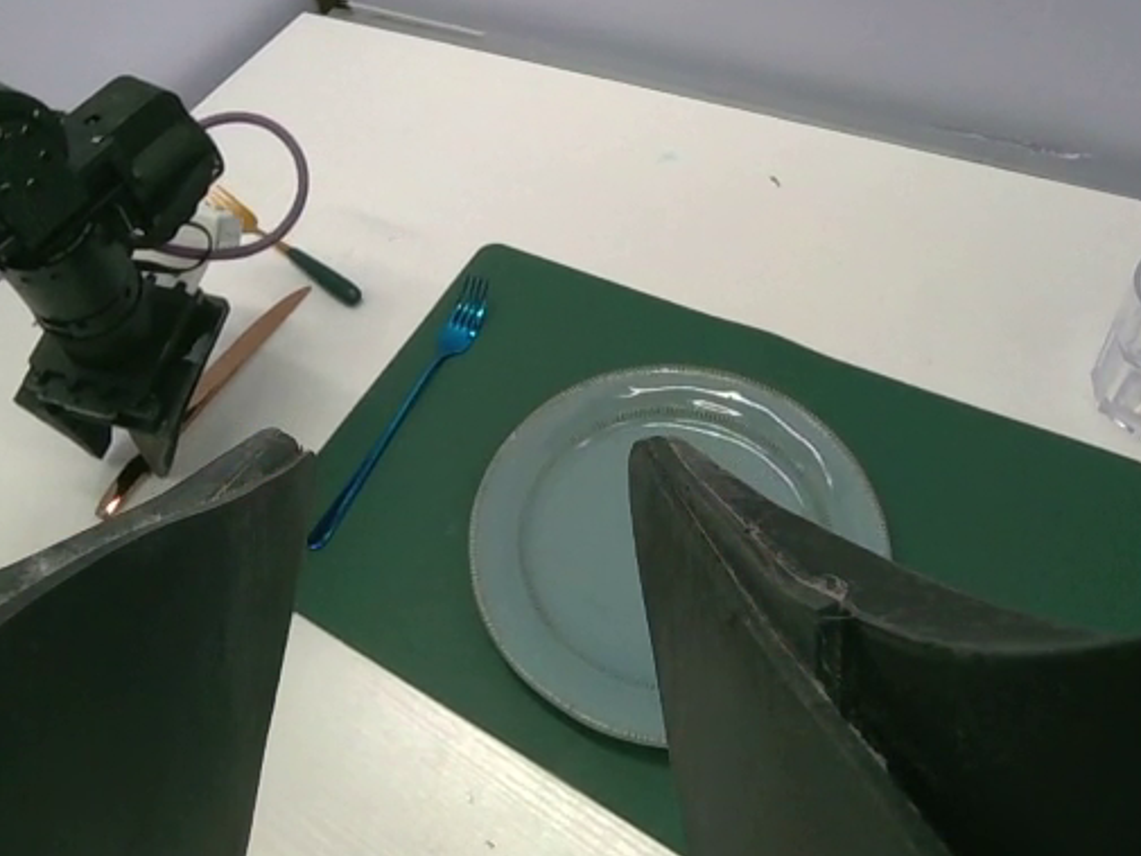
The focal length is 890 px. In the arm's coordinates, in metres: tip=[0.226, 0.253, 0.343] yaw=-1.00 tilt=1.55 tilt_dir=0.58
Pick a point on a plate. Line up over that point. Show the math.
Plate: pixel (550, 531)
Where the gripper would land: (596, 839)
Error right in the image ≈ -0.015 m
Error up in the image ≈ 0.155 m
Image right, in the arm's axes = (cos(yaw), sin(yaw)) = (cos(-1.00), sin(-1.00)) = (0.540, -0.841)
Image up, in the arm's axes = (-sin(yaw), cos(yaw)) = (0.841, 0.540)
Move = error right × image right + error up × image up = -0.015 × (0.540, -0.841) + 0.155 × (0.841, 0.540) = (0.122, 0.096) m
Goal = tip + move = (0.226, 0.253) + (0.122, 0.096) = (0.348, 0.349) m
Distance to move = √(0.122² + 0.096²) = 0.155 m
Lined up to begin with (within 0.02 m)? 0.155 ≥ 0.02, so no
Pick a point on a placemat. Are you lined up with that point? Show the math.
Placemat: pixel (1026, 518)
Where the gripper would land: (596, 839)
Error right in the image ≈ 0.241 m
Error up in the image ≈ 0.146 m
Image right, in the arm's axes = (cos(yaw), sin(yaw)) = (cos(-1.00), sin(-1.00)) = (0.540, -0.841)
Image up, in the arm's axes = (-sin(yaw), cos(yaw)) = (0.841, 0.540)
Move = error right × image right + error up × image up = 0.241 × (0.540, -0.841) + 0.146 × (0.841, 0.540) = (0.253, -0.124) m
Goal = tip + move = (0.226, 0.253) + (0.253, -0.124) = (0.479, 0.129) m
Distance to move = √(0.253² + (-0.124)²) = 0.282 m
Lined up (within 0.02 m)? 0.282 ≥ 0.02, so no
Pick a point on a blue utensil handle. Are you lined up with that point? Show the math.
Blue utensil handle: pixel (344, 498)
Where the gripper would land: (596, 839)
Error right in the image ≈ -0.141 m
Error up in the image ≈ 0.190 m
Image right, in the arm's axes = (cos(yaw), sin(yaw)) = (cos(-1.00), sin(-1.00)) = (0.540, -0.841)
Image up, in the arm's axes = (-sin(yaw), cos(yaw)) = (0.841, 0.540)
Move = error right × image right + error up × image up = -0.141 × (0.540, -0.841) + 0.190 × (0.841, 0.540) = (0.084, 0.221) m
Goal = tip + move = (0.226, 0.253) + (0.084, 0.221) = (0.310, 0.474) m
Distance to move = √(0.084² + 0.221²) = 0.236 m
Lined up (within 0.02 m)? 0.236 ≥ 0.02, so no
